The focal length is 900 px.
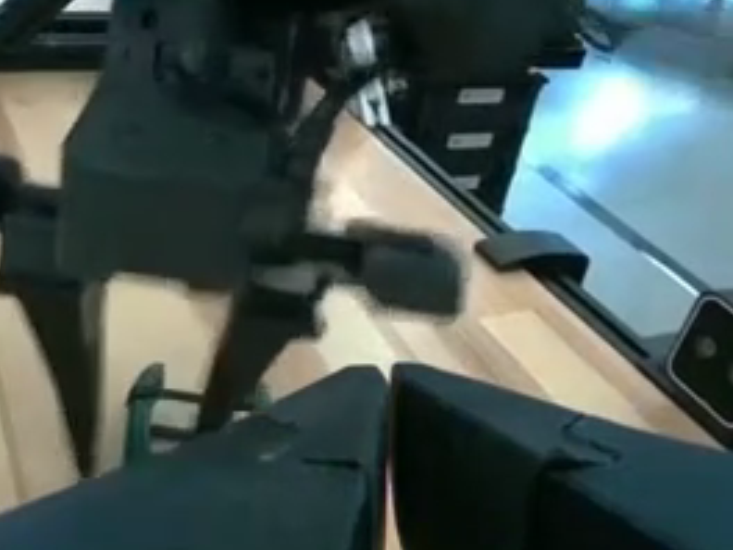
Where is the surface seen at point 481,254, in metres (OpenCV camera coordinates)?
(0.061, -0.011, 0.488)

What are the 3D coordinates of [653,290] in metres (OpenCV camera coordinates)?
(0.713, 0.037, 2.303)

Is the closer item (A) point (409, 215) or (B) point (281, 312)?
(B) point (281, 312)

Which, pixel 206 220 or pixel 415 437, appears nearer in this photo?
pixel 415 437

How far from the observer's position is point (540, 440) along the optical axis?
72mm

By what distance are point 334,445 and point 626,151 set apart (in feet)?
10.229

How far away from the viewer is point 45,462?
304 millimetres

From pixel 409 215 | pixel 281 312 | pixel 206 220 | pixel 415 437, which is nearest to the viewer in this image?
pixel 415 437

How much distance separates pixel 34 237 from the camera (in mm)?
257

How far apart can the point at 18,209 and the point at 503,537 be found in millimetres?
227

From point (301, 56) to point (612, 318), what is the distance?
0.277 m

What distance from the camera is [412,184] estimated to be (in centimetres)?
55.0

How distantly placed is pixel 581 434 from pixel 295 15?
0.559 ft

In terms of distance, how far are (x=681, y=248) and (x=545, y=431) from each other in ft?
8.461

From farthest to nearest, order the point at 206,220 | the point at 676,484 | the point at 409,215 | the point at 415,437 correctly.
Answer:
1. the point at 409,215
2. the point at 206,220
3. the point at 415,437
4. the point at 676,484

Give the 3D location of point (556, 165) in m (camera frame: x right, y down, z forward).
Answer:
(0.588, -0.344, 2.852)

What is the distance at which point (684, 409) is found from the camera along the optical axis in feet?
1.309

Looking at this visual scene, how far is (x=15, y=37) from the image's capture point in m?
0.585

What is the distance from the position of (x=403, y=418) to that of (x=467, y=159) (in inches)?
28.51

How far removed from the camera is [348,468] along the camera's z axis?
0.213 ft

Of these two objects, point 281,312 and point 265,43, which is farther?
point 281,312

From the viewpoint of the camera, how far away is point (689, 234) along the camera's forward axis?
101.96 inches

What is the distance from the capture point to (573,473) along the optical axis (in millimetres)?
62
